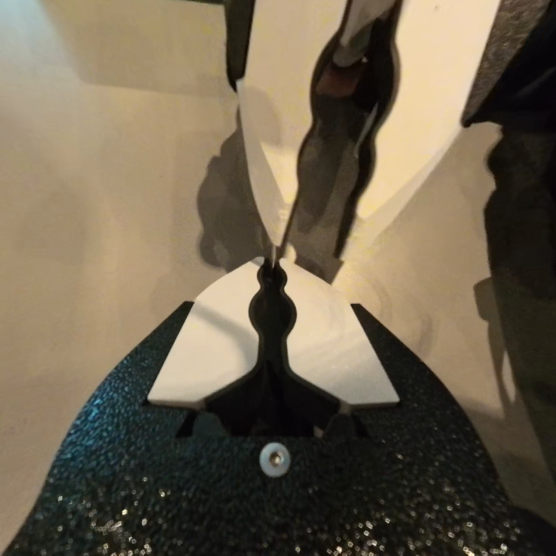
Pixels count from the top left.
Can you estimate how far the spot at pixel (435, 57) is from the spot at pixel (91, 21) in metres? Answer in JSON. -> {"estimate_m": 0.245}
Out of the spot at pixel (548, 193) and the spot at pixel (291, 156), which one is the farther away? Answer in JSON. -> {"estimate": "spot at pixel (548, 193)"}
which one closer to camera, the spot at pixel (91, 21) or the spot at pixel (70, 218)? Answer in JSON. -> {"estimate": "spot at pixel (70, 218)"}
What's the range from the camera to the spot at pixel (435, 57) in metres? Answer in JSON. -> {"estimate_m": 0.078}
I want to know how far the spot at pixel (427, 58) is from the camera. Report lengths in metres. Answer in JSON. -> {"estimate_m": 0.078}
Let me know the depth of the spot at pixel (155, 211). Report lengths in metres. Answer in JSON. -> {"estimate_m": 0.152}
